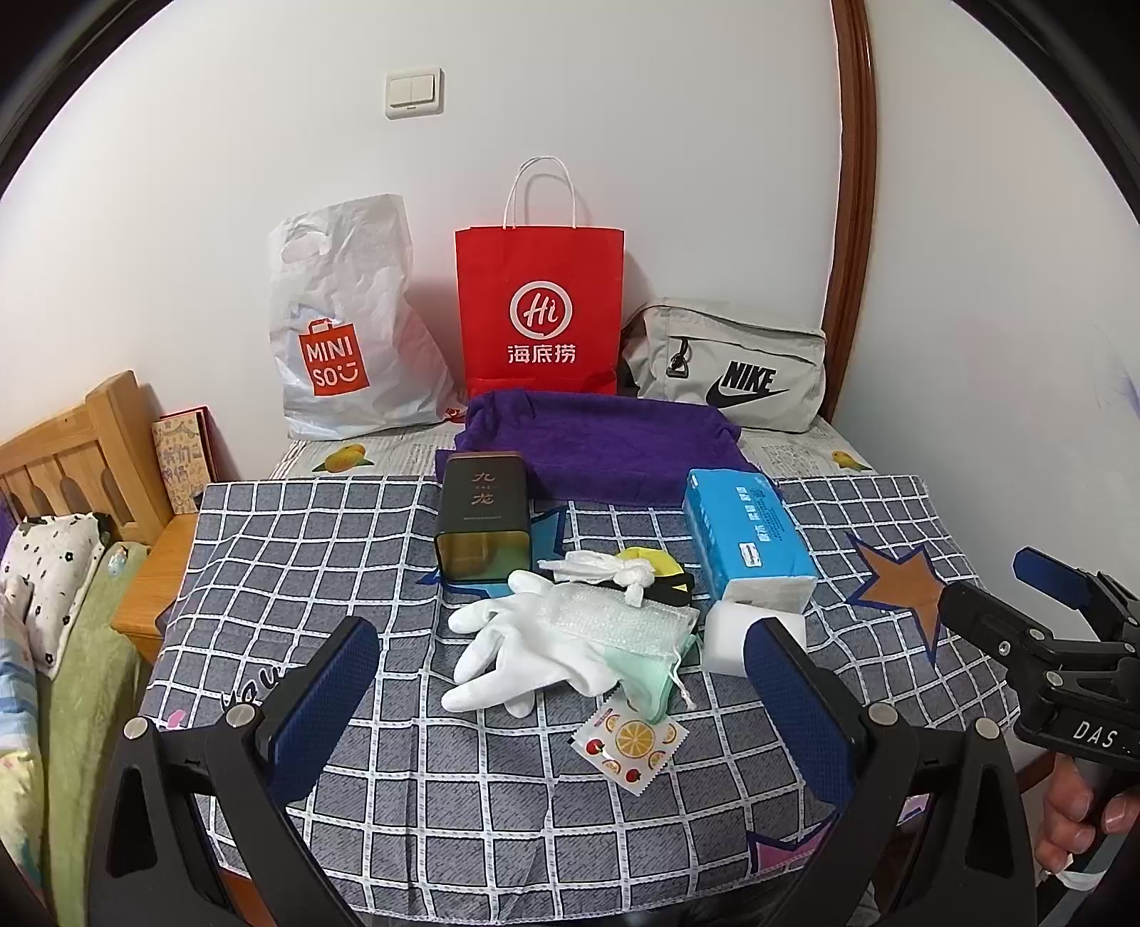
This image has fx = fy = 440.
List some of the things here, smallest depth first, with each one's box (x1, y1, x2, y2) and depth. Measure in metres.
1. white glove: [441, 571, 618, 717]; 0.260 m
2. green face mask: [604, 635, 696, 724]; 0.276 m
3. white tissue roll: [702, 600, 806, 677]; 0.301 m
4. blue tissue pack: [683, 470, 817, 613]; 0.337 m
5. white plastic bag: [269, 195, 459, 440]; 0.485 m
6. purple towel: [455, 389, 757, 507]; 0.561 m
7. red paper bag: [456, 156, 623, 397]; 0.564 m
8. white nike bag: [623, 299, 825, 432]; 0.609 m

